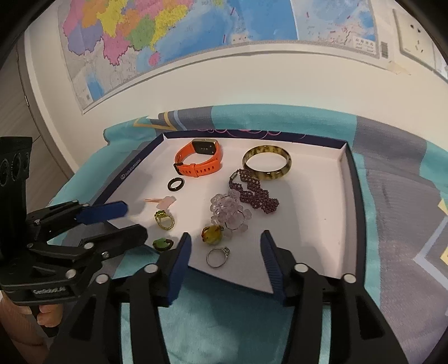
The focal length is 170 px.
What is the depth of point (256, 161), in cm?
21.7
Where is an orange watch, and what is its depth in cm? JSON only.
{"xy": [210, 147], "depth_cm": 23.6}
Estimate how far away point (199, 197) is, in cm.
19.4
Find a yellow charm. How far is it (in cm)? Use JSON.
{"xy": [212, 234], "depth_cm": 14.8}
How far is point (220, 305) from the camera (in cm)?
11.3
